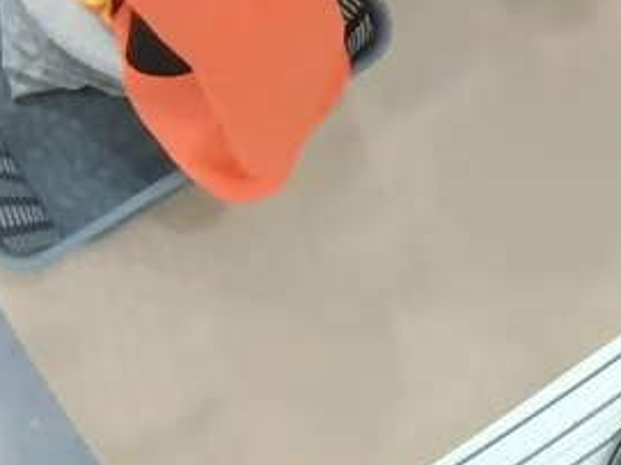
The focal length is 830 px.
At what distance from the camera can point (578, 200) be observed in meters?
0.522

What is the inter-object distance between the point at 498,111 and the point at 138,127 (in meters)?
0.226

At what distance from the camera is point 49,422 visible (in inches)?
53.00

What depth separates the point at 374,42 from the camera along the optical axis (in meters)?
0.388

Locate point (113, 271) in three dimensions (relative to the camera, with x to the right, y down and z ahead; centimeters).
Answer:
(-12.1, 2.4, 50.1)

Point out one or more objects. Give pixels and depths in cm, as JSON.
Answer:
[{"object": "table", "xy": [544, 186], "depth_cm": 52.1}, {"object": "light grey garment", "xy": [51, 30], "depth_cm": 42.2}]

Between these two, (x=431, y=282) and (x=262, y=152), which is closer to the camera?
(x=262, y=152)

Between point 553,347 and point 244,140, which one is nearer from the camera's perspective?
point 244,140

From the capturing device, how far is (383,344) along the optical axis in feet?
1.681

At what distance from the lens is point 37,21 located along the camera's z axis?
42.2 cm

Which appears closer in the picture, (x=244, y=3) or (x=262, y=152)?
(x=244, y=3)

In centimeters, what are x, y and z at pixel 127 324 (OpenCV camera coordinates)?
(-11.3, 5.6, 50.1)

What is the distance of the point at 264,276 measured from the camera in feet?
1.664

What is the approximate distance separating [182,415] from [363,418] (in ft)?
0.371

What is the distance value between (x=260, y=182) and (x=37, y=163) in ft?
0.712

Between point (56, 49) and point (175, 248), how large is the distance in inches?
5.53

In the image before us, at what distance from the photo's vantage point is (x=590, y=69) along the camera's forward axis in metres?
0.523

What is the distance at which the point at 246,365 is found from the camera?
0.506 m
